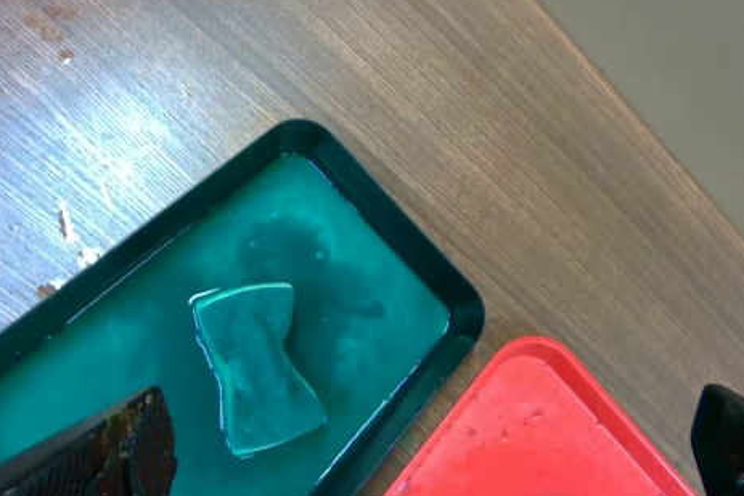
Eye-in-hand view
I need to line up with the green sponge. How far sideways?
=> Approximately 3.6 inches to the left.
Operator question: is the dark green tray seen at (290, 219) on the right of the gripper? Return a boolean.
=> false
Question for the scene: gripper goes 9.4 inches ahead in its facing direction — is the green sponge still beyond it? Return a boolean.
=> false
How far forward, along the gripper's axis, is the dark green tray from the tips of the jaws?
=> Approximately 9.6 inches.
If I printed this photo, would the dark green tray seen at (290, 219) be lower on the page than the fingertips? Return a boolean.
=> False.
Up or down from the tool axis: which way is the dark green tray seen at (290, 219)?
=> It's down.
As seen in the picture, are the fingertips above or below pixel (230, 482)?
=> In the picture, the fingertips are above pixel (230, 482).
